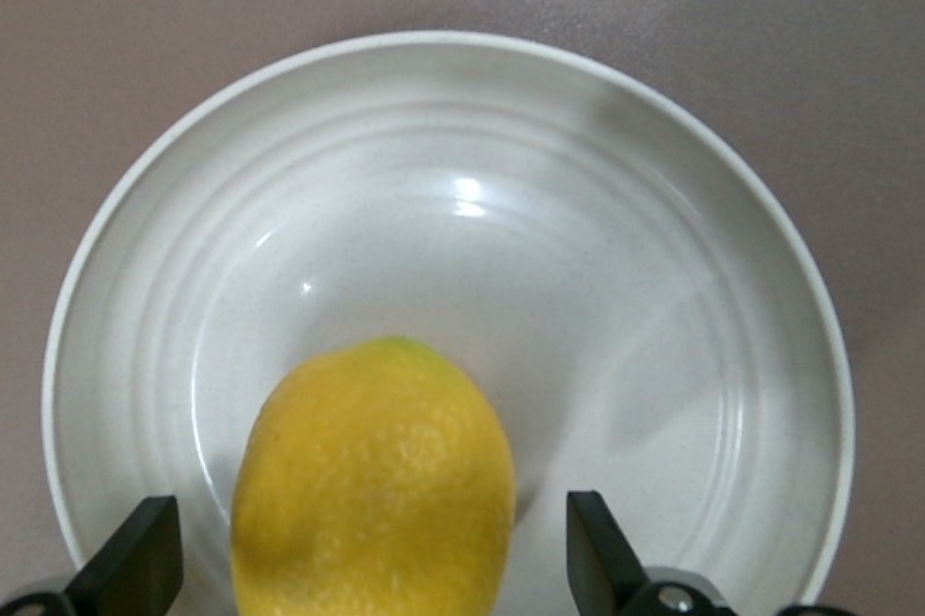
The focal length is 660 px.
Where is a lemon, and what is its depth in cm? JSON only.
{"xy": [374, 508], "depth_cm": 12.9}
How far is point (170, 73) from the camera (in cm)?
18.3
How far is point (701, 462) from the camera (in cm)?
17.1
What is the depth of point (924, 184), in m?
0.169
